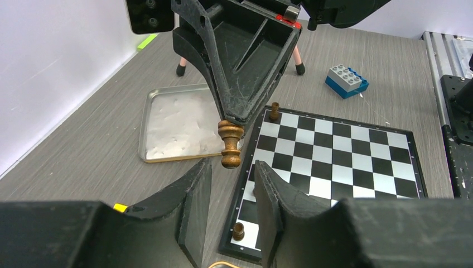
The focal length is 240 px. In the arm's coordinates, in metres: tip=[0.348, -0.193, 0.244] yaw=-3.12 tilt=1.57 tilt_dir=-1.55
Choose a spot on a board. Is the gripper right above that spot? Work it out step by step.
Board: pixel (342, 158)
Going straight down, the gripper lands at: (231, 164)
Gap right in the picture ≈ 0.168 m
Gap up in the picture ≈ 0.144 m
Picture right, in the arm's axes = (cos(yaw), sin(yaw)) = (cos(-3.12), sin(-3.12)) = (-1.000, -0.022)
Picture up, in the arm's axes = (-sin(yaw), cos(yaw)) = (0.022, -1.000)
Move = gap right · picture right + gap up · picture up = 0.168 · (-1.000, -0.022) + 0.144 · (0.022, -1.000) = (-0.165, -0.148) m
Target = tip + move = (0.348, -0.193) + (-0.165, -0.148) = (0.183, -0.341) m
Length of the move = √((-0.165)² + (-0.148)²) = 0.222 m
Lined up (within 0.02 m)? 0.222 ≥ 0.02, so no
